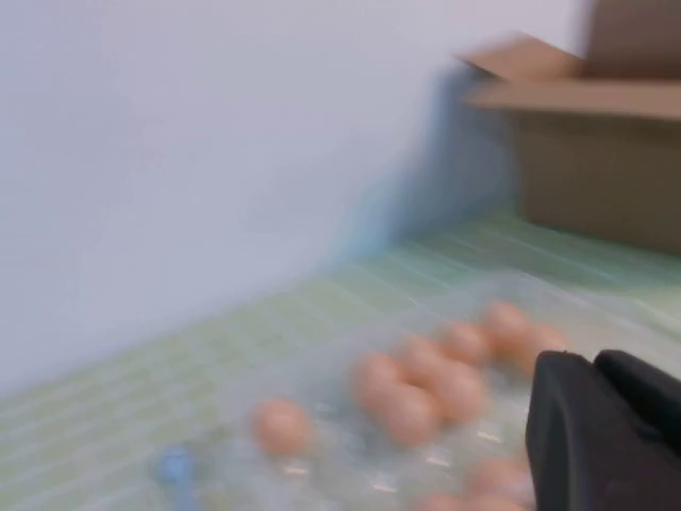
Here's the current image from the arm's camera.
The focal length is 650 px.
Going straight from point (605, 18) to the eggs seen at (409, 409) covers 59.9 cm.
Going straight from point (268, 18) to point (598, 488) covers 69.2 cm.
Going straight from point (38, 441) to point (387, 204) covers 48.5 cm.
Going straight from point (450, 466) to point (80, 364) covers 44.4 cm.
Point (598, 488) sits 6.9 cm from the camera.
